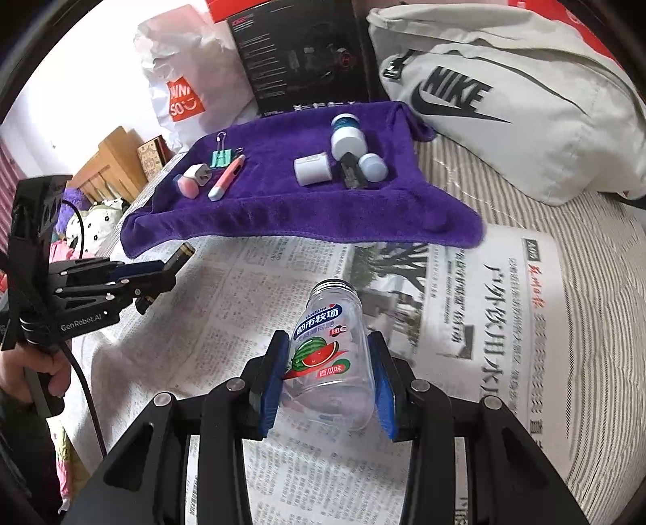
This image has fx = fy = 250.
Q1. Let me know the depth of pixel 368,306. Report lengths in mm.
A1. 164

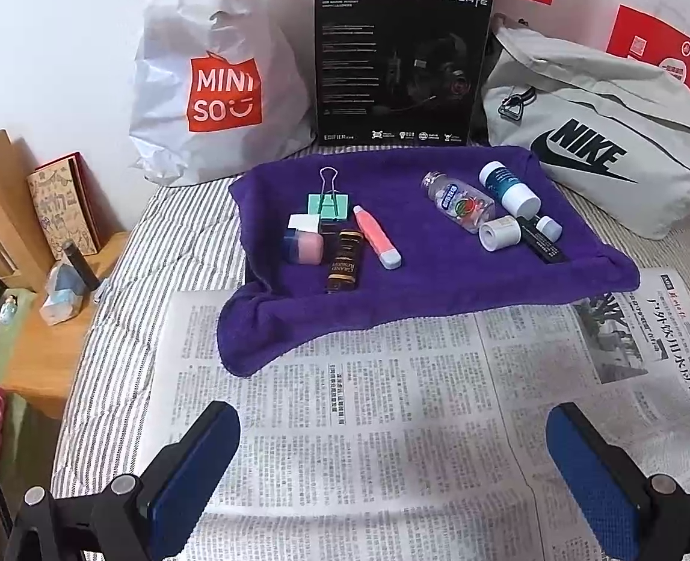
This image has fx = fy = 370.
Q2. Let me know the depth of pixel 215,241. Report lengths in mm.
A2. 379

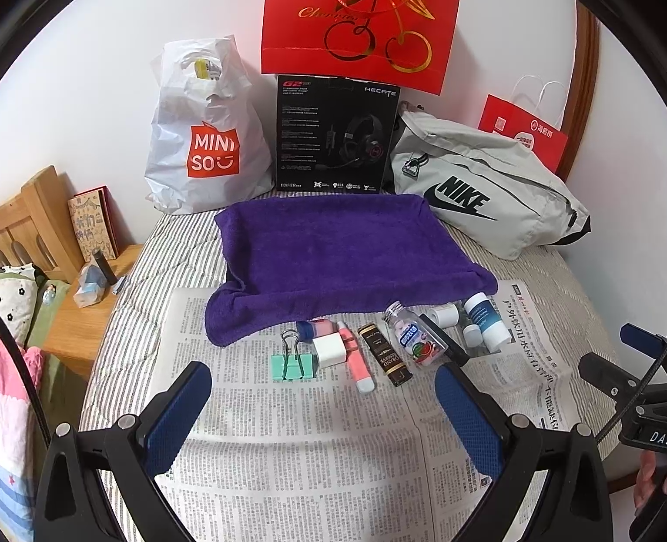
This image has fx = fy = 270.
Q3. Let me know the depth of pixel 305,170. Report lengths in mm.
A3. 486

